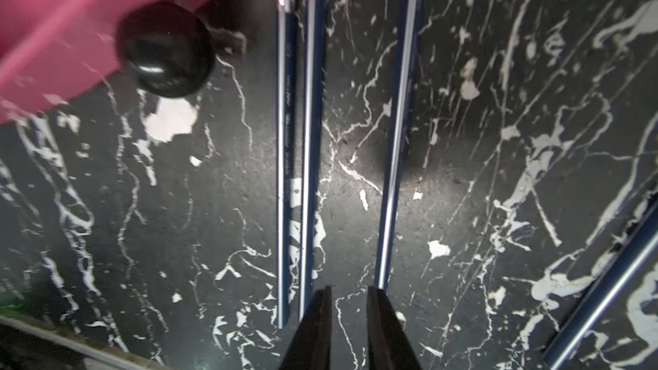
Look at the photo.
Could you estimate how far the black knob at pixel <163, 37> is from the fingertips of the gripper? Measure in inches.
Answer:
Looks like 4.1 in.
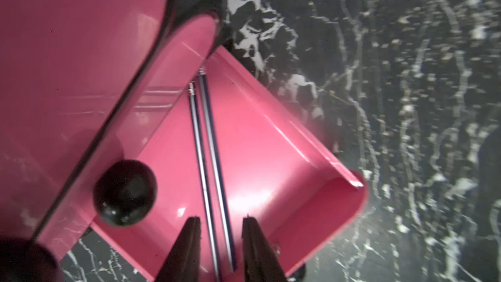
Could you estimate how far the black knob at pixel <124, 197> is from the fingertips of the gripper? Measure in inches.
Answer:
Looks like 1.9 in.
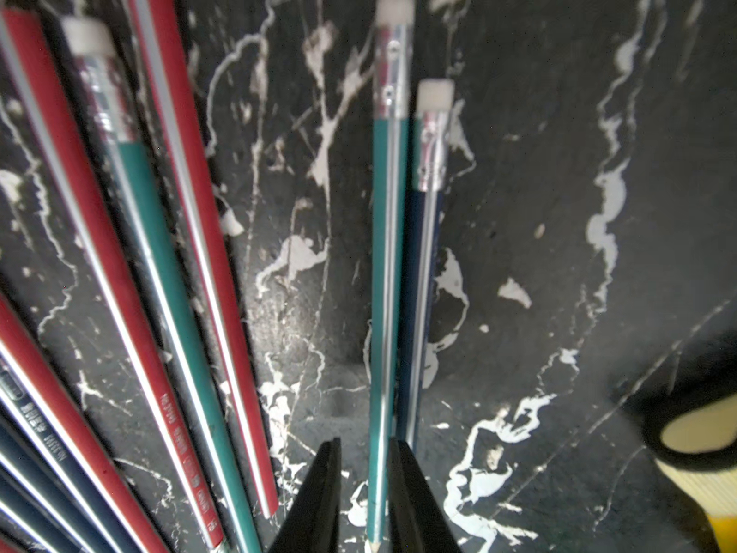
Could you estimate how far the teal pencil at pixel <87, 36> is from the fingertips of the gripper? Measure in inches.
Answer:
Looks like 4.5 in.
